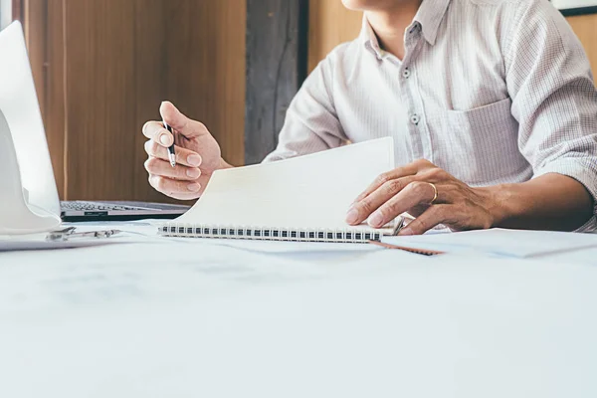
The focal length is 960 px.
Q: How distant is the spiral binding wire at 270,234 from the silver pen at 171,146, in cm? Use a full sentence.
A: Taking depth into account, the silver pen at 171,146 and the spiral binding wire at 270,234 are 35.7 cm apart.
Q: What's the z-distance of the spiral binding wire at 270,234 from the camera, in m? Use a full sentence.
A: Relative to the camera, the spiral binding wire at 270,234 sits at a depth of 0.960 m.
